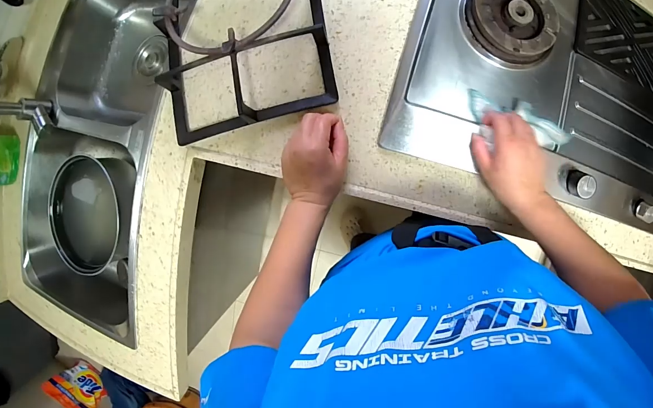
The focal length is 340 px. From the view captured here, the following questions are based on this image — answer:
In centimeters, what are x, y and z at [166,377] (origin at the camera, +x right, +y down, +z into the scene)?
(-31.3, 30.2, 52.3)

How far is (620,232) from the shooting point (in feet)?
1.407

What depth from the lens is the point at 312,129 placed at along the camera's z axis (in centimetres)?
41.4

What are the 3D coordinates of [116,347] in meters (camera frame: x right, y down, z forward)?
(-0.428, 0.259, 0.535)

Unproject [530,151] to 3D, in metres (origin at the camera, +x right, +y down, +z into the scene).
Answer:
(0.247, -0.068, 0.365)

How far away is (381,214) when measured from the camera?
1239 mm

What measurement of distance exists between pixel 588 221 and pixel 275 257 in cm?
48.2

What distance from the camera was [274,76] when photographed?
0.461m

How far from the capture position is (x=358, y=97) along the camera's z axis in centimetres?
45.4

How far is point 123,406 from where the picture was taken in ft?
4.363

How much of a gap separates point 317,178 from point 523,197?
0.251m

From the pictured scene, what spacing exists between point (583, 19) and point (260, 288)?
63.3 centimetres

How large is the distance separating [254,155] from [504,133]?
33.3 centimetres

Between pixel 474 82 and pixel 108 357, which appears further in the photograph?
pixel 108 357

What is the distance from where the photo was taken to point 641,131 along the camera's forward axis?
1.310 feet

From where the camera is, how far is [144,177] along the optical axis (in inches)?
19.32

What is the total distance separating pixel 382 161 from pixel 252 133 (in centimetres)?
18.8

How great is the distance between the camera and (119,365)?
0.541 m

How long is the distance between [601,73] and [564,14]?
0.121 metres

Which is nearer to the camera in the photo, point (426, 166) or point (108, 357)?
point (426, 166)
